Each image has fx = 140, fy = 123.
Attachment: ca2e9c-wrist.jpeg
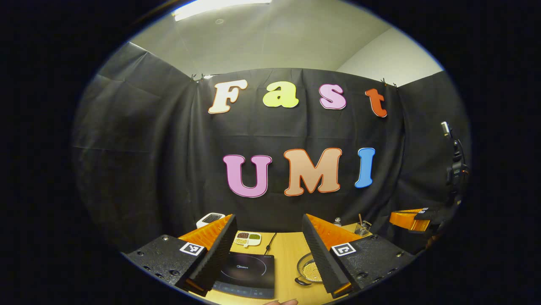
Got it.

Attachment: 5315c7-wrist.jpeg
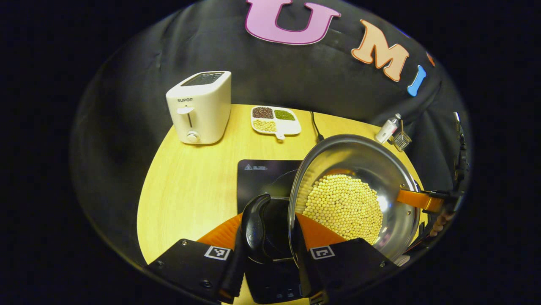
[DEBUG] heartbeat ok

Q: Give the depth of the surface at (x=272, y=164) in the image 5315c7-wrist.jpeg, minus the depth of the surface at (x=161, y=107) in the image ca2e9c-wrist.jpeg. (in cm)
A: -34
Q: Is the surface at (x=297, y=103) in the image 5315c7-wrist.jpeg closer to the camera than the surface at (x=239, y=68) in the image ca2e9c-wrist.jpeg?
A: Yes
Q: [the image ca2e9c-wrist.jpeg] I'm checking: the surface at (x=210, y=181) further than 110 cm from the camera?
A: No
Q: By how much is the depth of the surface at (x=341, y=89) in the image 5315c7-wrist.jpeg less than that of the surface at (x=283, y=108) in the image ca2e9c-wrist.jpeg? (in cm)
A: 34
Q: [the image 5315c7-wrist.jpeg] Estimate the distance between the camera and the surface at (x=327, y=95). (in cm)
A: 46
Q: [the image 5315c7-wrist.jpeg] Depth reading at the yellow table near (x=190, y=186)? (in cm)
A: 23
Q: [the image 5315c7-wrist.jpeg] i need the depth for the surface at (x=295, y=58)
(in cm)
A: 32
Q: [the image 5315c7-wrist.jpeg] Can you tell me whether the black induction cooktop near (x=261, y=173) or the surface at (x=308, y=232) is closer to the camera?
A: surface at (x=308, y=232)
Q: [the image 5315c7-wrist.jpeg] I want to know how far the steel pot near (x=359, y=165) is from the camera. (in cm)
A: 22
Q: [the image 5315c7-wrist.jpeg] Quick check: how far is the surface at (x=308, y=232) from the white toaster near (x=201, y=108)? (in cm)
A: 27
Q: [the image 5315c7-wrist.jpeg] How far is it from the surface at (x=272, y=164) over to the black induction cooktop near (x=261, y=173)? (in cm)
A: 3
